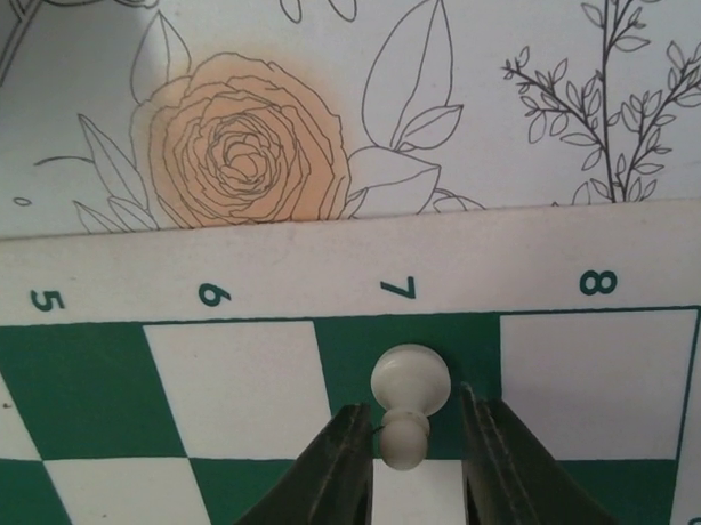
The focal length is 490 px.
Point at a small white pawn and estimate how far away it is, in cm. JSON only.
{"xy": [409, 377], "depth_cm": 9.4}
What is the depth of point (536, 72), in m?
0.079
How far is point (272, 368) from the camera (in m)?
0.103
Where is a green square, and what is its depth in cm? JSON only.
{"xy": [80, 373], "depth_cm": 10.9}
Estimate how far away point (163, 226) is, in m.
0.095
